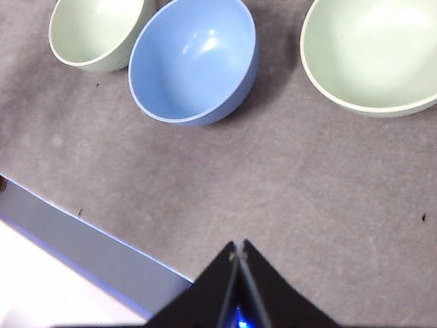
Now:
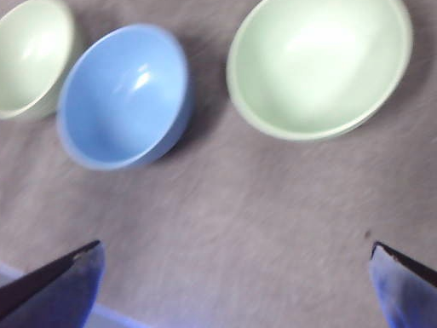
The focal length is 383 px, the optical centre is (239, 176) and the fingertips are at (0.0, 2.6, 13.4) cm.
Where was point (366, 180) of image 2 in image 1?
[429, 163]
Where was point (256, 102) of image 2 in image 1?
[323, 74]
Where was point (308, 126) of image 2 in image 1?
[374, 102]
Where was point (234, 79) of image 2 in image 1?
[303, 50]
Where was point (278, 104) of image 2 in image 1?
[344, 78]
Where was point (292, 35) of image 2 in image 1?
[366, 11]
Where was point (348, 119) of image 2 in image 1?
[418, 99]
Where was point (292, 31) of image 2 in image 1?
[366, 8]
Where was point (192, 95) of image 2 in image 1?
[258, 63]
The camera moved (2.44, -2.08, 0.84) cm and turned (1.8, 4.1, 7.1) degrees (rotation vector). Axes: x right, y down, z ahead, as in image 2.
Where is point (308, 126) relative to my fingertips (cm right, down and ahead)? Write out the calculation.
Same point in image 1: (374, 102)
Lens distortion: small
Corrected for the turn = (374, 102) rotated by (-1.8, -4.1, -7.1) degrees = (334, 102)
Parallax in x = 334 - 308 = 26 px
Pixels from centre = 334 - 239 = 95 px
Depth = (focal length * move right - pixels from centre * move ahead) / parallax = (383 * 2.44 - 95 * 0.84) / 26 = (934.52 - 79.8) / 26 = 854.72 / 26 = 32.9 cm
Right of the camera = (x - centre x) * depth / focal length = (308 - 239) * 32.9 / 383 = 5.9 cm
Down from the camera = (y - centre y) * depth / focal length = (126 - 176) * 32.9 / 383 = -4.3 cm
From the fingertips = (right, down, depth) - fingertips = (5.9, -4.3, 32.9) - (0.0, 2.6, 13.4) = (5.9, -6.9, 19.5) cm
Would the fingertips close on that exact spot? no
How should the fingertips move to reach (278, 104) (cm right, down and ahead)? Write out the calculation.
Same point in image 1: (344, 78)
Lens distortion: small
Corrected for the turn = (344, 78) rotated by (-1.8, -4.1, -7.1) degrees = (303, 82)
Parallax in x = 303 - 278 = 25 px
Pixels from centre = 303 - 239 = 64 px
Depth = (focal length * move right - pixels from centre * move ahead) / parallax = (383 * 2.44 - 64 * 0.84) / 25 = (934.52 - 53.76) / 25 = 880.76 / 25 = 35.2 cm
Right of the camera = (x - centre x) * depth / focal length = (278 - 239) * 35.2 / 383 = 3.6 cm
Down from the camera = (y - centre y) * depth / focal length = (104 - 176) * 35.2 / 383 = -6.6 cm
From the fingertips = (right, down, depth) - fingertips = (3.6, -6.6, 35.2) - (0.0, 2.6, 13.4) = (3.6, -9.2, 21.8) cm
Would the fingertips close on that exact spot? no
